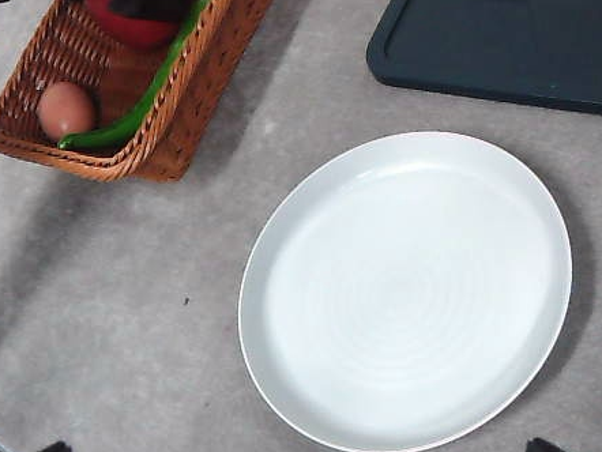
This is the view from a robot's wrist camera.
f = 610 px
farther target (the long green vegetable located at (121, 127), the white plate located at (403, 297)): The long green vegetable.
